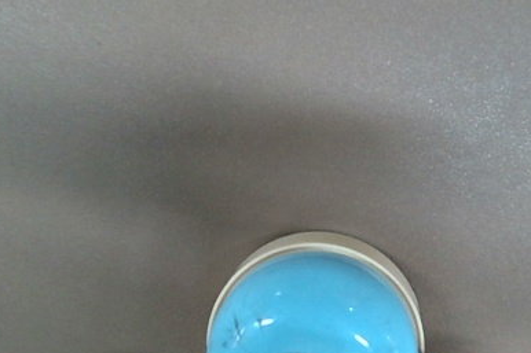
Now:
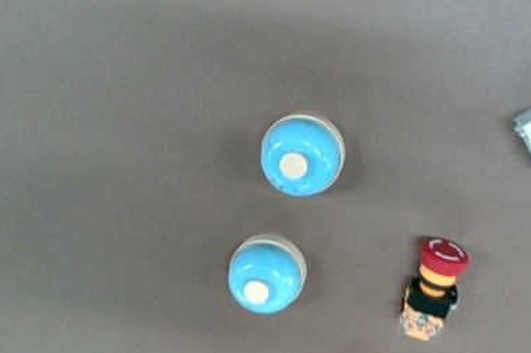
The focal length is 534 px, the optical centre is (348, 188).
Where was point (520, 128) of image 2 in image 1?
out of view
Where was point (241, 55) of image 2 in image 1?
[178, 69]
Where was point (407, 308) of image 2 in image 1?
out of view
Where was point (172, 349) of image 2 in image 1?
out of view
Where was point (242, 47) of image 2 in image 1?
[185, 49]
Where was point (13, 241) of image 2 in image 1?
out of view
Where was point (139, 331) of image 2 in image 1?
out of view
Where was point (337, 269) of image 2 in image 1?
out of view
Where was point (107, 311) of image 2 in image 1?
out of view
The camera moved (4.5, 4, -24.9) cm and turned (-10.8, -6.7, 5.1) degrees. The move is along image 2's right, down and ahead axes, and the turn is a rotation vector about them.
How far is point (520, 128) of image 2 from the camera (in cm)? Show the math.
In image 1: out of view, so can't triangulate
Estimated depth ≈ 37.1 cm
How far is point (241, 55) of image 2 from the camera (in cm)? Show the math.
In image 1: (178, 69)
Lens distortion: small
Without the rotation = (178, 69) rotated by (10.8, 6.7, -5.1) degrees = (222, -23)
Shift in y = -23 − 55 = -78 px
Pixels from centre = -23 − 188 = -211 px
Depth = (focal length × move down − pixels from centre × move ahead) ÷ shift = (534 × 4 − (-211) × (-24.9)) ÷ (-78) = (2136 − 5253.9) ÷ (-78) = -3117.9 ÷ (-78) = 40.0 cm
